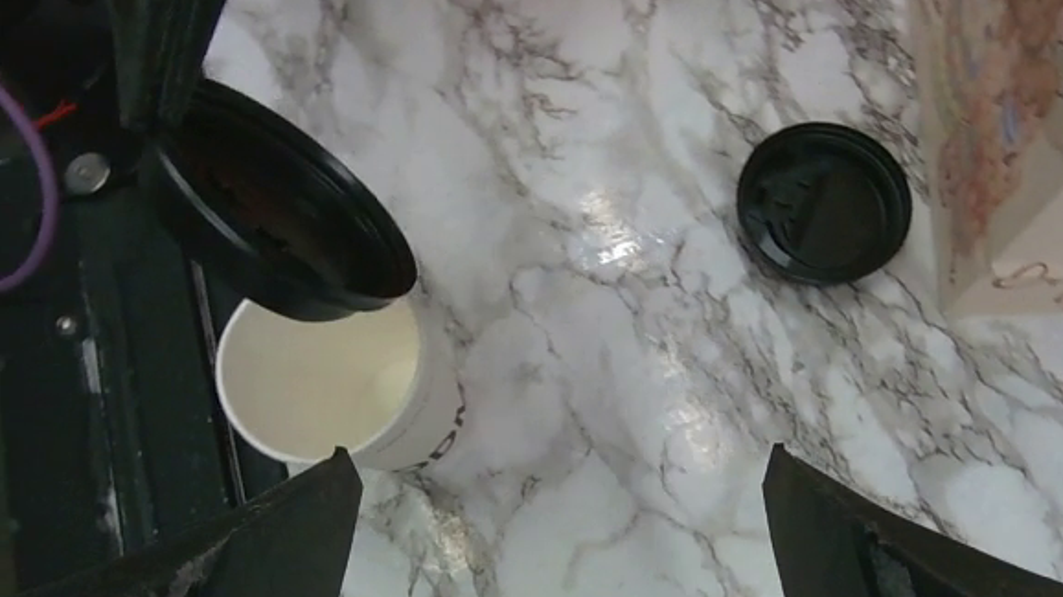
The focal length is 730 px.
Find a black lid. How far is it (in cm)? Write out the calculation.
Pixel: (822, 186)
Opposite edges: (738, 203), (911, 203)
Size in the image = 911 - 738 = 173 px
Real size ≈ 8.9 cm
Distance = focal length · real size / size in the image = 730 · 8.9 / 173 = 37.6 cm
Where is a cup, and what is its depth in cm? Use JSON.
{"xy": [365, 382], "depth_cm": 39.9}
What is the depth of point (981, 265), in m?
0.325
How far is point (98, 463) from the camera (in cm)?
40.3
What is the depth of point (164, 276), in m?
0.435
